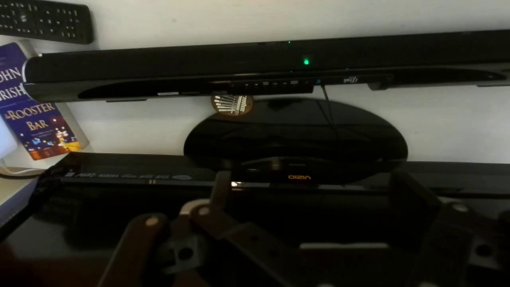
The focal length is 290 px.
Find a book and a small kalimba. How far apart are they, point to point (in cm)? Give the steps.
Book: pixel (40, 116), depth ≈ 48.8 cm
Small kalimba: pixel (232, 105), depth ≈ 46.5 cm
Difference in the image plane ≈ 32.3 cm
Depth difference = 48.8 − 46.5 = 2.3 cm
Straight-line distance = √(difference in the image plane² + depth difference²) = √(32.3² + 2.3²) = 32.4 cm
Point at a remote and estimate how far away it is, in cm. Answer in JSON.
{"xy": [48, 21], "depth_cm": 41.6}
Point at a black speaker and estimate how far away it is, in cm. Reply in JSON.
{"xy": [159, 69], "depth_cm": 40.9}
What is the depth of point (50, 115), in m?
0.487
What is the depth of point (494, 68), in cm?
38.4
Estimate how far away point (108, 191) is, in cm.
41.9
